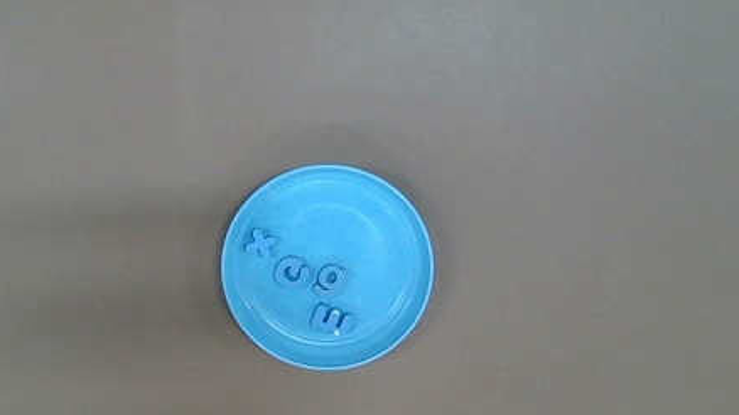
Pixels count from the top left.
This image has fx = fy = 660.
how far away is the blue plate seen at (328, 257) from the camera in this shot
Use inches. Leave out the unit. 24.7
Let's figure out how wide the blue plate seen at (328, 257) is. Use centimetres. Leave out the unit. 19.8
